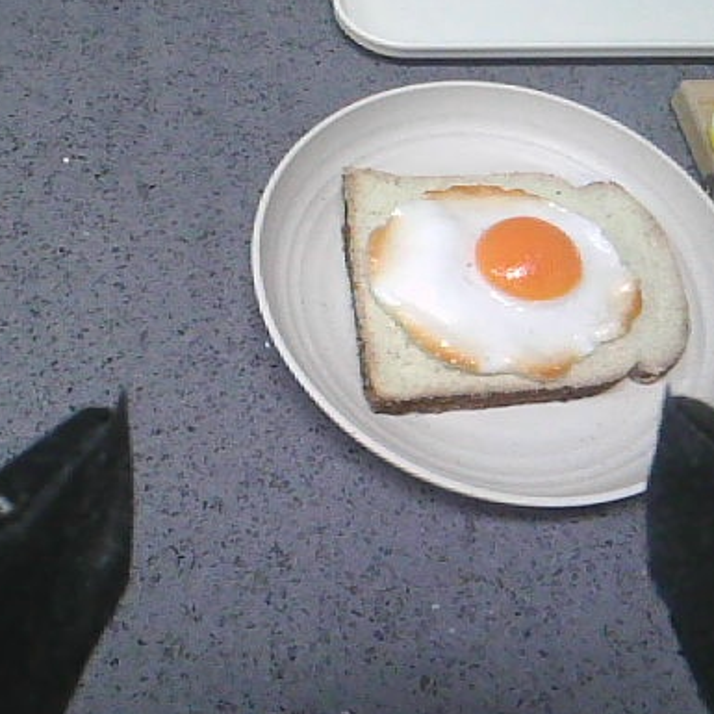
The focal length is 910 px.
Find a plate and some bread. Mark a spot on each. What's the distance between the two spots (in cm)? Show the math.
Plate: at (577, 451), depth ≈ 33.2 cm
Bread: at (405, 381), depth ≈ 32.3 cm
Gap across the image ≈ 6.8 cm
Depth gap = 33.2 - 32.3 = 0.9 cm
Distance = √(gap across the image² + depth gap²) = √(6.8² + 0.9²) = 6.9 cm
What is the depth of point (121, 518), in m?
0.096
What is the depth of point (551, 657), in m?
0.290
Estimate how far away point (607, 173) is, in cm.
40.3
